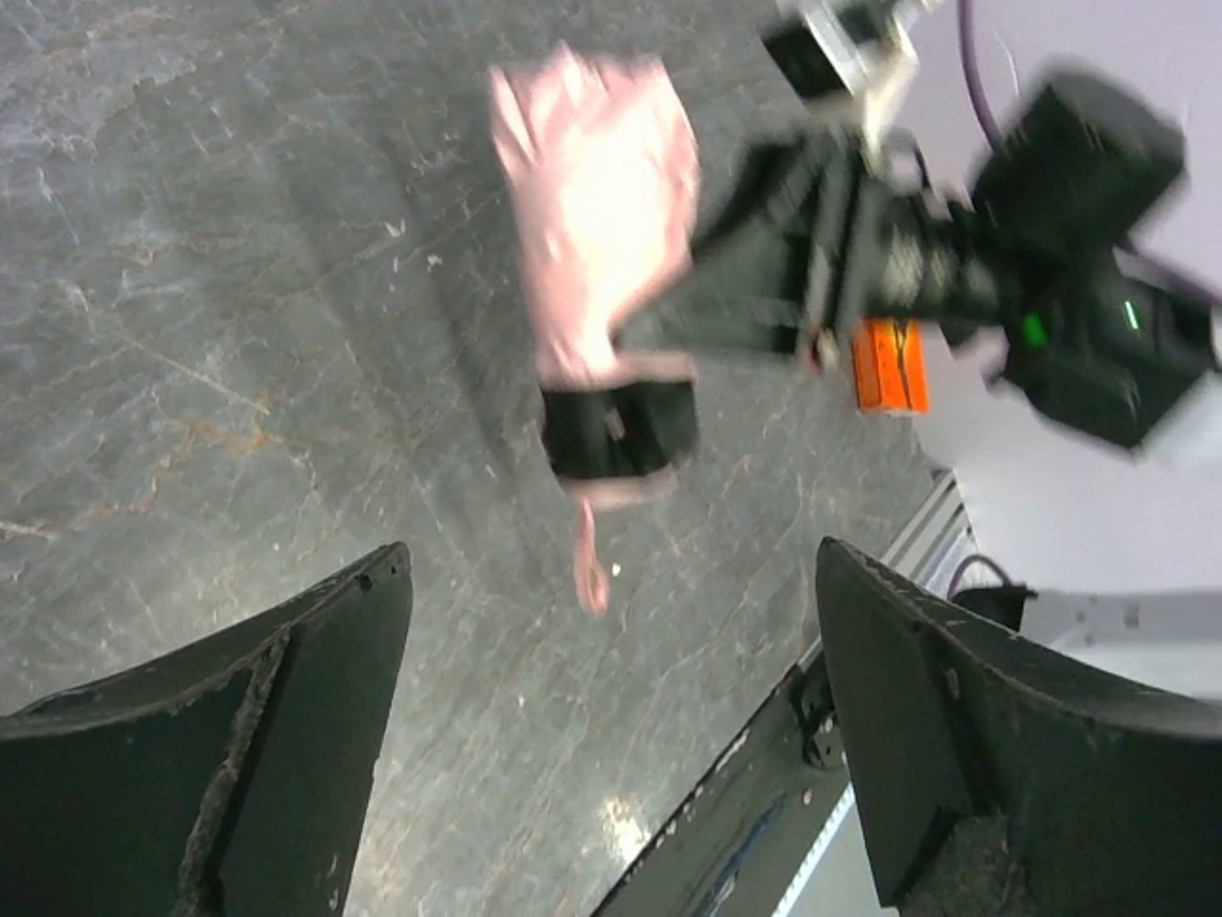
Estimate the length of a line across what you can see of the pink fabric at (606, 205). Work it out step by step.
True span ~ 12.2 cm
Edges: (579, 58), (638, 380)
Span in the image = sqrt((638 - 579)**2 + (380 - 58)**2) = 327 px
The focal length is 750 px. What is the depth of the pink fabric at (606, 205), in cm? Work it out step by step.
Depth = focal length * true span / span in the image = 750 * 12.2 / 327 = 28.0 cm
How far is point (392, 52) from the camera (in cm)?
39.1
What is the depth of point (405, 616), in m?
0.15
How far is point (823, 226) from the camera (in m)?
0.30
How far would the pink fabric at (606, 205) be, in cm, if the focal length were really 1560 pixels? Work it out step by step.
Depth = focal length * true span / span in the image = 1560 * 12.2 / 327 = 58.2 cm
